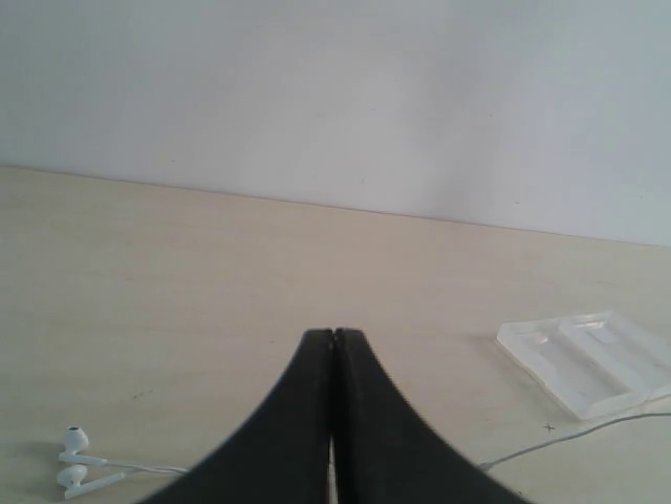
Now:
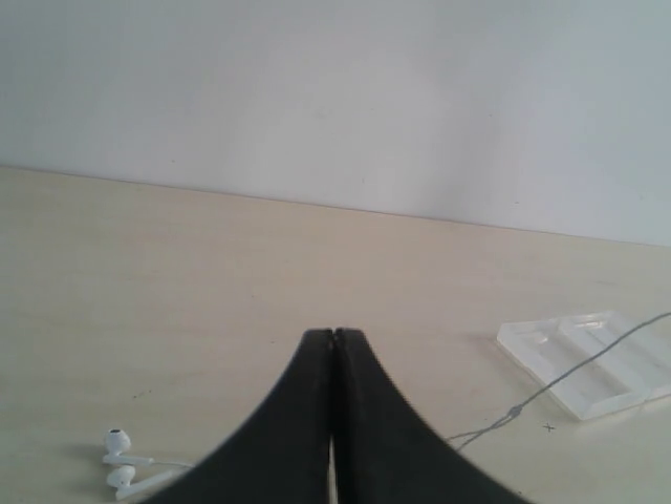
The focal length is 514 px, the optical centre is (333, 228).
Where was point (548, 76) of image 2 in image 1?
[549, 76]
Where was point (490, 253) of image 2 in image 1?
[490, 253]
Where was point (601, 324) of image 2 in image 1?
[601, 325]
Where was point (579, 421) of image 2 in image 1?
[579, 421]
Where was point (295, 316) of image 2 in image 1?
[295, 316]
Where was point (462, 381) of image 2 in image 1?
[462, 381]
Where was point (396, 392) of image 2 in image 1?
on the gripper
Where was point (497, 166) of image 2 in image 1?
[498, 166]
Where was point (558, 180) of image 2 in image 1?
[559, 180]
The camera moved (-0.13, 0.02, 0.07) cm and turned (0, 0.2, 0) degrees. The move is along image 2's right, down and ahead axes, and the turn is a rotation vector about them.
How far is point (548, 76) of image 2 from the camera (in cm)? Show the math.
In image 1: (549, 76)
Lens distortion: small
With the camera's turn undone = (549, 76) rotated by (0, -0.2, 0) degrees = (547, 76)
Shift in x = 547 - 548 = -1 px, too small to triangulate
Estimated depth ≈ 68.6 cm
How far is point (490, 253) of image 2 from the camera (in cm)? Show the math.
In image 1: (490, 253)
Lens distortion: small
With the camera's turn undone = (490, 253) rotated by (0, -0.2, 0) degrees = (488, 253)
Shift in x = 488 - 490 = -2 px, too small to triangulate
Estimated depth ≈ 69.3 cm
